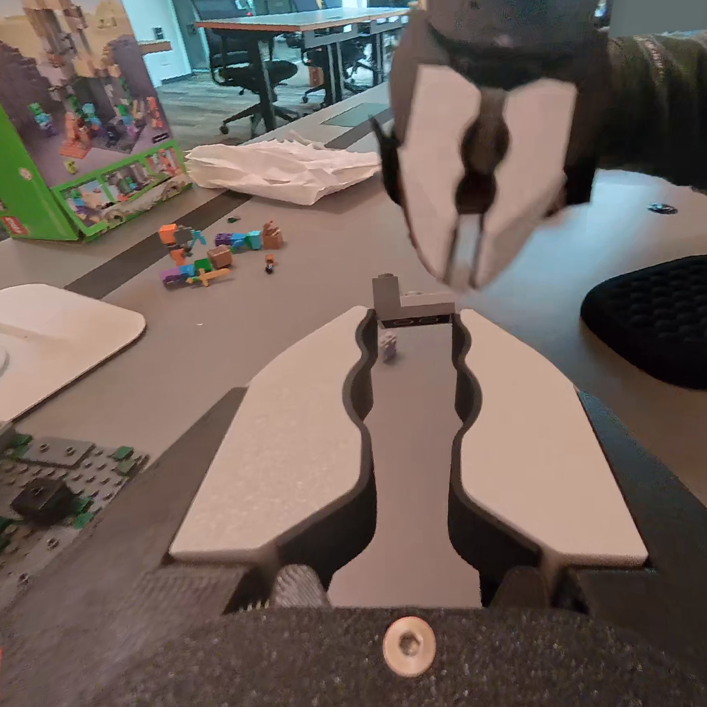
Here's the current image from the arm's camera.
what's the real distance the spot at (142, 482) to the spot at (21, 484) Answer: Approximately 233 millimetres
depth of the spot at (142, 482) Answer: Approximately 78 millimetres
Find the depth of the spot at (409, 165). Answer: Approximately 168 millimetres
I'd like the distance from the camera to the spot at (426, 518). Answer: Approximately 220 millimetres
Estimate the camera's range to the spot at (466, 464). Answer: Approximately 75 millimetres
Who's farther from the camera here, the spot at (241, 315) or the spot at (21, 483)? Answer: The spot at (241, 315)
